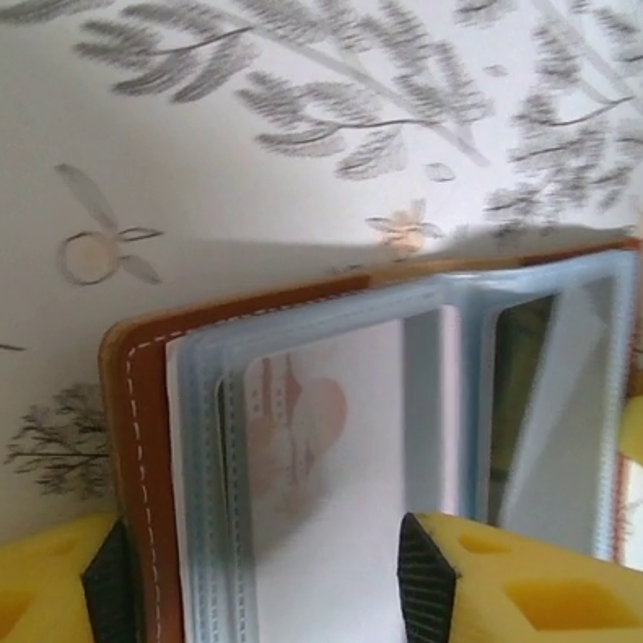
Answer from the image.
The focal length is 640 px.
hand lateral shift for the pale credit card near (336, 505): right by 0.013 meters
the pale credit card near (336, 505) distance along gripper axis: 0.023 meters
